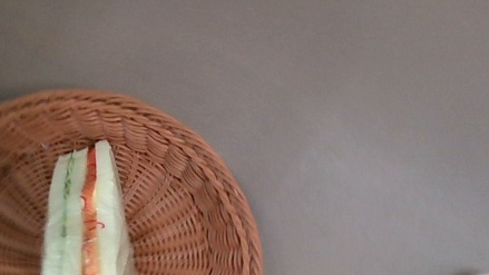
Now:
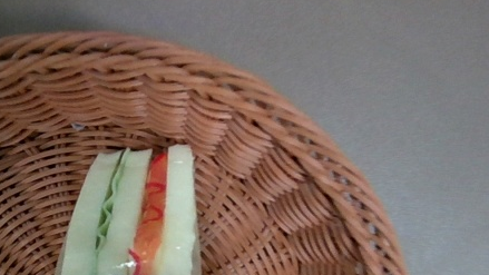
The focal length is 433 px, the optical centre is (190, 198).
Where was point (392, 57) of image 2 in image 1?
[214, 63]
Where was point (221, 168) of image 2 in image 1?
[131, 150]
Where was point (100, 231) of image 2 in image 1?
[65, 191]
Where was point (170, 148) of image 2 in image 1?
[96, 144]
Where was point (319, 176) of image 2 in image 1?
[172, 137]
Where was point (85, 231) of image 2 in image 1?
[57, 193]
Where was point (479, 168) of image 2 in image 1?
[284, 113]
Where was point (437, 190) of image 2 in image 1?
[263, 132]
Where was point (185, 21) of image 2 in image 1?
[92, 73]
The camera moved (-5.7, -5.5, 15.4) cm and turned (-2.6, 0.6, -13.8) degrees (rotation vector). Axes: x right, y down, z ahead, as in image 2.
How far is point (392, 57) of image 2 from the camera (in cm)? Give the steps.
Same point in image 1: (214, 63)
Lens distortion: small
Without the rotation = (214, 63) rotated by (2.6, -0.6, 13.8) degrees = (244, 51)
Disparity in x = 244 - 392 = -148 px
Pixels from centre = 244 - 190 = 54 px
Depth = (focal length × move right - pixels from centre × move ahead) / disparity = (433 × (-5.7) - 54 × 15.4) / (-148) = (-2468.1 - 831.6) / (-148) = -3299.7 / (-148) = 22.3 cm
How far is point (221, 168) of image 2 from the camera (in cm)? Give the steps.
Same point in image 1: (131, 150)
Lens distortion: small
Without the rotation = (131, 150) rotated by (2.6, -0.6, 13.8) degrees = (142, 117)
Disparity in x = 142 - 221 = -79 px
Pixels from centre = 142 - 190 = -48 px
Depth = (focal length × move right - pixels from centre × move ahead) / disparity = (433 × (-5.7) - (-48) × 15.4) / (-79) = (-2468.1 - (-739.2)) / (-79) = -1728.9 / (-79) = 21.9 cm
